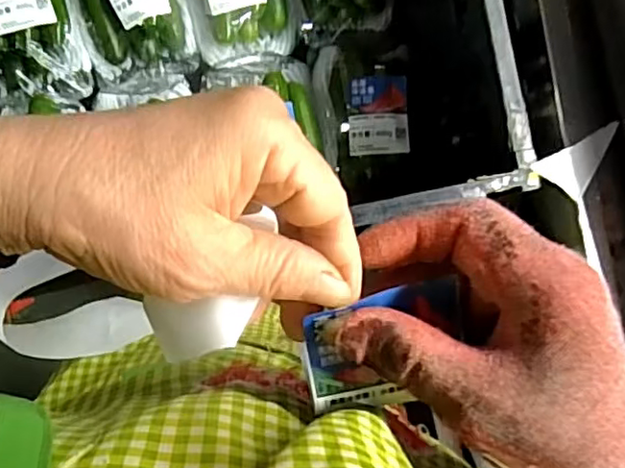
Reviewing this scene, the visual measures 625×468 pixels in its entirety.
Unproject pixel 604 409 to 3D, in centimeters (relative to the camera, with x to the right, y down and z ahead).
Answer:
(9.4, 5.7, 20.2)

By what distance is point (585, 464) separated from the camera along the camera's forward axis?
202 mm

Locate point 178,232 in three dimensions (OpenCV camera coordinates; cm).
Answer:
(-4.1, -0.1, 18.1)

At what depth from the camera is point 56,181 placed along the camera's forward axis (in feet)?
0.568

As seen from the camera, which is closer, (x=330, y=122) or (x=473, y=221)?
(x=473, y=221)

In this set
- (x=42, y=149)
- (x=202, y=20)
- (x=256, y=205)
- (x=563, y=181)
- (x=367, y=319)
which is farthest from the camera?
(x=202, y=20)

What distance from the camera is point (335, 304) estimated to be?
220mm

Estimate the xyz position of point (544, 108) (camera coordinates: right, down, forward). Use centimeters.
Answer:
(19.0, -10.3, 52.0)

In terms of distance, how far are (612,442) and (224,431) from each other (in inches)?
5.07

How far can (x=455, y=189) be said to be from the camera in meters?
0.475

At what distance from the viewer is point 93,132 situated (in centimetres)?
18.1

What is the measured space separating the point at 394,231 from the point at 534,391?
0.072 m

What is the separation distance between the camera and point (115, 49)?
2.051 ft

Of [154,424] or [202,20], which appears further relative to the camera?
[202,20]

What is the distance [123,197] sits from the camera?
0.577 feet

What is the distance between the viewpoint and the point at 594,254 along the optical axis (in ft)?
1.557

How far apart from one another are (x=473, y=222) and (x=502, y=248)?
1.4 centimetres

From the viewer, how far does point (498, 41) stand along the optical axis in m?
0.482

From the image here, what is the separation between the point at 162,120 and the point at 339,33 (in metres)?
0.512

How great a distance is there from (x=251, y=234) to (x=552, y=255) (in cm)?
10.1

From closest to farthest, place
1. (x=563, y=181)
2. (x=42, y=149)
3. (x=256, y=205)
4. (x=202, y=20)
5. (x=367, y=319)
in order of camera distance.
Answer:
(x=42, y=149)
(x=256, y=205)
(x=367, y=319)
(x=563, y=181)
(x=202, y=20)

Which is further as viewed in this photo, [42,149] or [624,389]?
[624,389]

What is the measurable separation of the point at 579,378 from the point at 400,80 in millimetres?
466
